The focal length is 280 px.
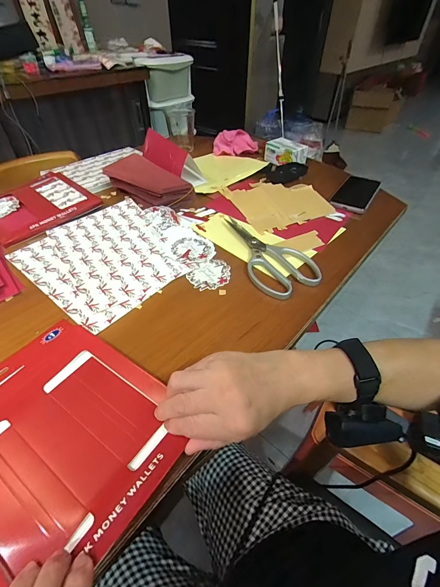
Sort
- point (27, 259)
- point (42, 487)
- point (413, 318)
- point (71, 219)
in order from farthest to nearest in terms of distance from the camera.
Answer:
point (413, 318) → point (71, 219) → point (27, 259) → point (42, 487)

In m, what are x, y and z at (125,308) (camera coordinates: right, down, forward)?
(-0.132, 0.021, 0.397)

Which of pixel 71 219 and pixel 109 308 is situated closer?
pixel 109 308

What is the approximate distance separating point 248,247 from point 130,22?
1617 mm

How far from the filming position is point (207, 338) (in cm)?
36.9

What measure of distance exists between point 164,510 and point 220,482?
366 mm

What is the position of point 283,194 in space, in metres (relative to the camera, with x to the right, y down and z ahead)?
(0.134, -0.209, 0.603)

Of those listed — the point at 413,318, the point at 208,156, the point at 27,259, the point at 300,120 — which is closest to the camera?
the point at 27,259

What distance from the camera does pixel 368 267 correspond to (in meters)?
1.388

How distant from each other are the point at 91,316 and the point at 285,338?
0.852 ft

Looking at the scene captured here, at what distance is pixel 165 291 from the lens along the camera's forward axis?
424 mm

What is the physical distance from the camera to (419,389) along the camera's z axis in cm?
28.4

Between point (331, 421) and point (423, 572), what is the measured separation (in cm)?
12.2

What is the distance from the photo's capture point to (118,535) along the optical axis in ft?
0.710

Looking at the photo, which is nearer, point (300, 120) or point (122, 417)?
point (122, 417)

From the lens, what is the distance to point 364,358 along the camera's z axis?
29.6cm

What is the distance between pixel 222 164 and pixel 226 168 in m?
0.021

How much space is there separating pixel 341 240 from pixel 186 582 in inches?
23.77

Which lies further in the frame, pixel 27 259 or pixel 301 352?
pixel 27 259

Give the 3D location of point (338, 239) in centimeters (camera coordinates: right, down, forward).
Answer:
(21.6, -9.8, 51.7)

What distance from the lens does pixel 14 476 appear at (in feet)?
0.849

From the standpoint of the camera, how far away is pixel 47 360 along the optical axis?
33.6cm

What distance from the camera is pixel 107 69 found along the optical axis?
3.793ft
